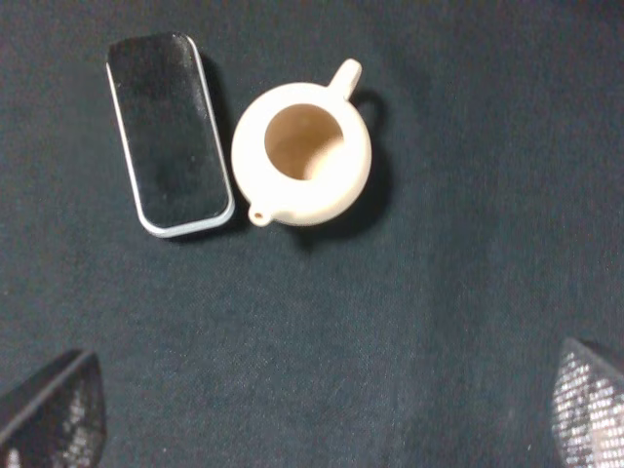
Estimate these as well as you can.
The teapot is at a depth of 39.5 centimetres.
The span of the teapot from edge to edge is 8.5 centimetres.
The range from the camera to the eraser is 37.3 centimetres.
